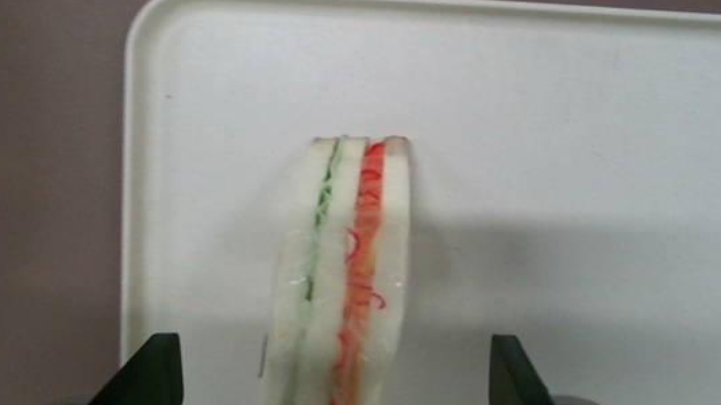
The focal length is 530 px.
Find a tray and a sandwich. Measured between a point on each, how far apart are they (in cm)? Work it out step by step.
Tray: at (592, 142), depth: about 25.5 cm
Sandwich: at (343, 304), depth: about 18.4 cm
Difference in the image plane: about 13.1 cm
Depth difference = 25.5 - 18.4 = 7.1 cm
Distance = sqrt(difference in the image plane^2 + depth difference^2) = sqrt(13.1^2 + 7.1^2) = 14.9 cm
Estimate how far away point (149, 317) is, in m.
0.267
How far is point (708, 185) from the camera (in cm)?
25.5
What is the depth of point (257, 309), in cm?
26.5
